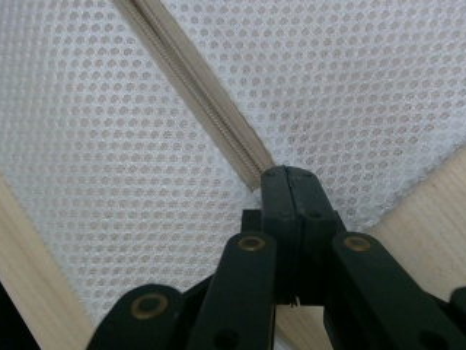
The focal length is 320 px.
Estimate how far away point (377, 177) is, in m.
0.112
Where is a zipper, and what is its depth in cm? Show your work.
Pixel: (174, 53)
Opposite edges: (183, 97), (213, 74)
Apparent size = √((213 - 183)² + (97 - 74)²) = 38 px
True size ≈ 1.4 cm
Distance = focal length × true size / apparent size = 320 × 1.4 / 38 = 11.8 cm
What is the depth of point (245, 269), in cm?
6.2
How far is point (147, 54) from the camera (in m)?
0.122
